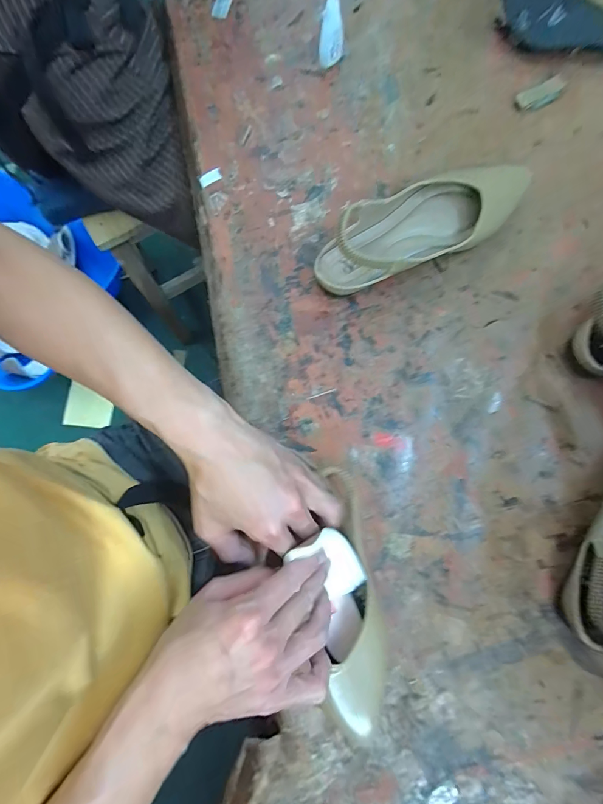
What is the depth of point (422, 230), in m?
0.371
